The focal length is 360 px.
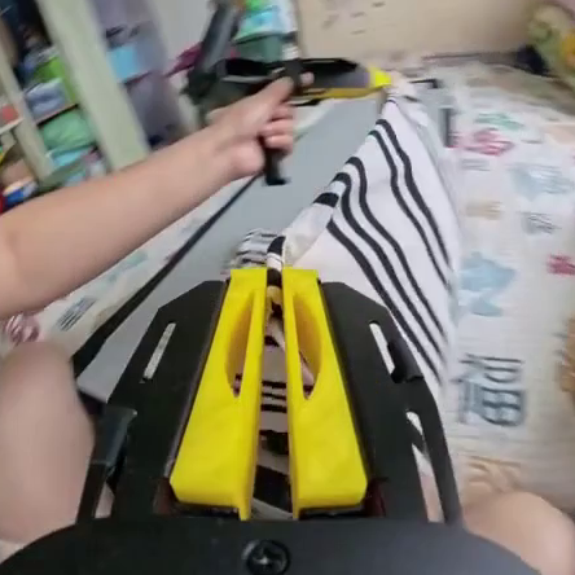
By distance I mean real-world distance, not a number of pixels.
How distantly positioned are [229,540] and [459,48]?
309.4 cm

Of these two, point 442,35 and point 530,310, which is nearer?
point 530,310

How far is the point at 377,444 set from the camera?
0.067 meters

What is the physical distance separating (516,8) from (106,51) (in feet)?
11.644

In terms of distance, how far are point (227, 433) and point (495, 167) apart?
1.084 meters

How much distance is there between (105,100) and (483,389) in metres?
3.729

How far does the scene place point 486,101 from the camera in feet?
4.538

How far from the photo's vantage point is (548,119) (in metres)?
1.112

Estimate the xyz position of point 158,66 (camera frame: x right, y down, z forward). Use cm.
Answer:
(-132.7, -230.1, 323.8)

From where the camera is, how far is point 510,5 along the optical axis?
1802 mm

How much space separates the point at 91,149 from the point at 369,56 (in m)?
2.641

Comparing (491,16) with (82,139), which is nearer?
(491,16)

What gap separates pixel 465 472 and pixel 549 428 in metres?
0.125

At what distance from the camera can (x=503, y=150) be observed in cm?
96.9

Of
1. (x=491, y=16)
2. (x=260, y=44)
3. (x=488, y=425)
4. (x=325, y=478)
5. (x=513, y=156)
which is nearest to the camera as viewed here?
(x=325, y=478)

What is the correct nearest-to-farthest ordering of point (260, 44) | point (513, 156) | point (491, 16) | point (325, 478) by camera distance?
point (325, 478), point (513, 156), point (491, 16), point (260, 44)

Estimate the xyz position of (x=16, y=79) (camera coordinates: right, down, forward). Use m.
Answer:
(-2.316, -1.774, 2.273)

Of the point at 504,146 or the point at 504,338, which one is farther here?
the point at 504,146

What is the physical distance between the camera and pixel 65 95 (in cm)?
264.0

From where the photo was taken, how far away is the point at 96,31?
2.644 m

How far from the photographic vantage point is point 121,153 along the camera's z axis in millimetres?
3242

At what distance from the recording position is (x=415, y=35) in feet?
7.480

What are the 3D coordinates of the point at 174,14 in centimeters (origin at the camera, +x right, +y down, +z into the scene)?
(-106.3, -261.9, 281.0)
